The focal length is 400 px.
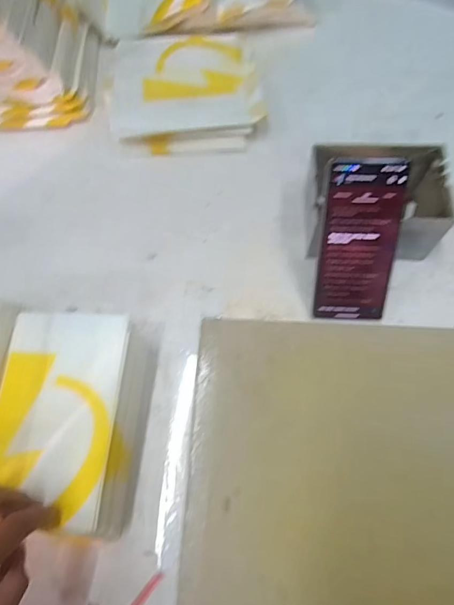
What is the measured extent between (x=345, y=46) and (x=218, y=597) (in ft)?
2.334

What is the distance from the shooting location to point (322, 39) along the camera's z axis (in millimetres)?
610

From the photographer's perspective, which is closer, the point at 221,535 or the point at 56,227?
the point at 221,535

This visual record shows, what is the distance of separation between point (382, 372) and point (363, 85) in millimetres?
404

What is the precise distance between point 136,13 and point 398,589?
78.9 centimetres

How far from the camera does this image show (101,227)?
50.0cm

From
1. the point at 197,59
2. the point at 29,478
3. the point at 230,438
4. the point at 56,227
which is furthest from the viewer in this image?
the point at 197,59

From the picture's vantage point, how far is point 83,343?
365mm

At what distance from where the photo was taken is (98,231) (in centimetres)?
49.8

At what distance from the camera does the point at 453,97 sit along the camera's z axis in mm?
550

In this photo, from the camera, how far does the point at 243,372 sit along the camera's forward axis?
41.7cm

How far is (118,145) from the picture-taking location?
537 millimetres

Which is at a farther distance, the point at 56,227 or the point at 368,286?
the point at 56,227

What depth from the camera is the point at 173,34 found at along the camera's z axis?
59.6 cm

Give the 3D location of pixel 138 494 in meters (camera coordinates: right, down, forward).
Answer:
(-0.084, 0.183, 0.382)

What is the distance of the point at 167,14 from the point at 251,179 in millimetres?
278

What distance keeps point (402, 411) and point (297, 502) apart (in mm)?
136

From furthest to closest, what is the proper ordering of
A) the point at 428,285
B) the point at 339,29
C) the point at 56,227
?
the point at 339,29
the point at 56,227
the point at 428,285

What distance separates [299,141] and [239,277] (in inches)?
8.16

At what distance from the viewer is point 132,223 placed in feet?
1.640

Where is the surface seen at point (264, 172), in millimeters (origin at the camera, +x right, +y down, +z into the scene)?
(49, -167, 518)

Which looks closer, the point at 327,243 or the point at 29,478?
the point at 29,478

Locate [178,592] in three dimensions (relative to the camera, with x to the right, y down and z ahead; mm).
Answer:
(-42, 251, 349)
